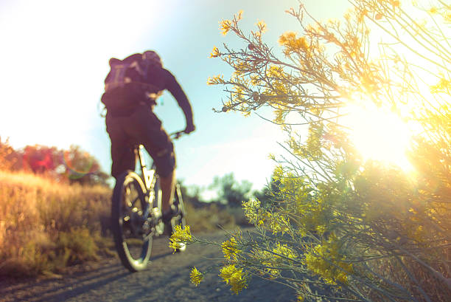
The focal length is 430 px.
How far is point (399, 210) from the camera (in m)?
1.587
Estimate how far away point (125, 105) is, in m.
3.013
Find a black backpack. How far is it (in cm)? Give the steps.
Location: (125, 83)
Edges: (113, 111), (138, 53)
Span in pixels = sqrt((138 - 113)^2 + (111 - 53)^2) = 63 px
Physical span: about 44.7 cm
Distance from the camera = focal length * physical span / span in pixels = 430 * 44.7 / 63 = 305.1 cm
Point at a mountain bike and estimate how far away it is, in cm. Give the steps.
Location: (141, 213)
Edges: (133, 270), (170, 134)
Span in pixels = sqrt((170 - 133)^2 + (270 - 134)^2) = 141 px
Physical span: about 108.7 cm
Distance from the camera = focal length * physical span / span in pixels = 430 * 108.7 / 141 = 331.5 cm
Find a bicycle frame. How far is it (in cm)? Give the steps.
Location: (147, 176)
Edges: (138, 145), (158, 207)
Span in pixels = sqrt((158 - 138)^2 + (207 - 145)^2) = 65 px
Physical span: about 53.8 cm
Distance from the camera = focal length * physical span / span in pixels = 430 * 53.8 / 65 = 355.9 cm
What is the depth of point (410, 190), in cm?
158.5
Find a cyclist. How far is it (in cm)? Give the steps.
Location: (144, 119)
Edges: (134, 55), (165, 221)
Span in pixels = sqrt((165 - 134)^2 + (221 - 55)^2) = 169 px
Physical span: about 125.2 cm
Distance from the camera = focal length * physical span / span in pixels = 430 * 125.2 / 169 = 318.6 cm
